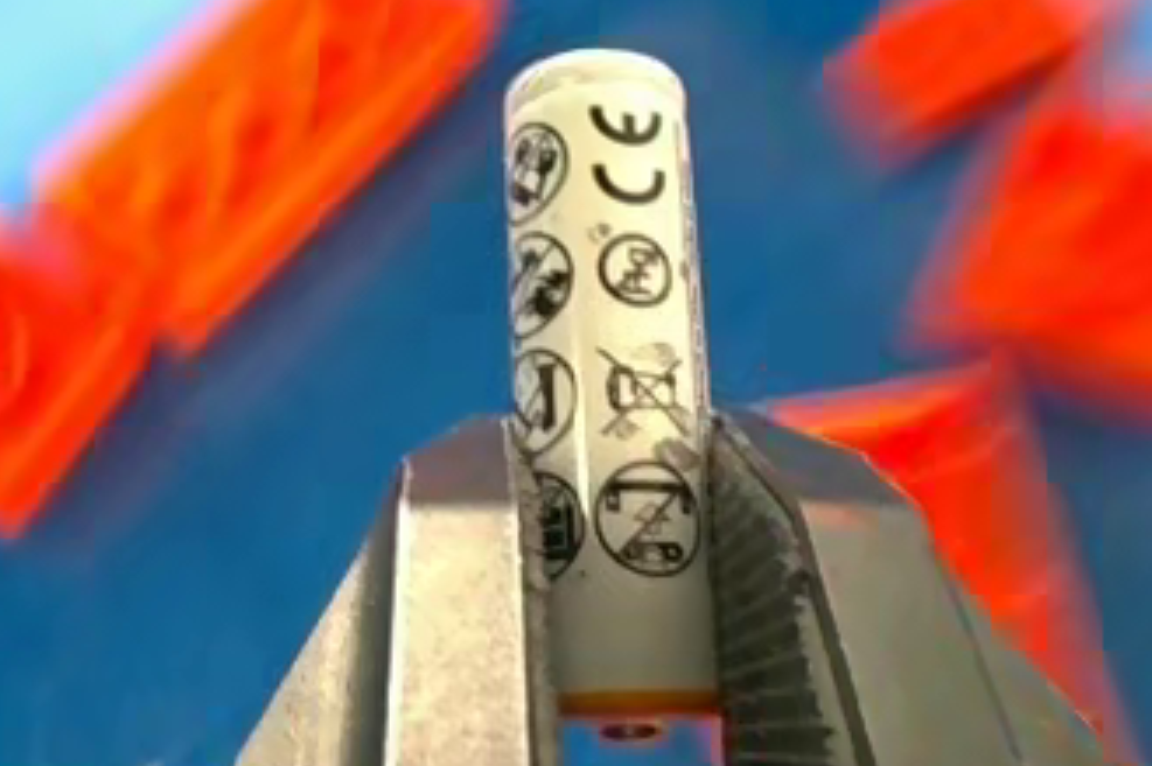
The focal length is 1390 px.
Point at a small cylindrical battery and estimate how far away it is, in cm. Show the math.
Location: (607, 292)
Edges: (515, 396), (704, 390)
Span in pixels = √((704 − 515)² + (396 − 390)²) = 189 px
Actual span ≈ 1.4 cm
Depth = focal length × actual span ÷ span in pixels = 1390 × 1.4 ÷ 189 = 10.3 cm
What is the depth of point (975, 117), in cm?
16.5
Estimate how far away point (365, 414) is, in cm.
16.4
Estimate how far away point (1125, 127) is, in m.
0.15
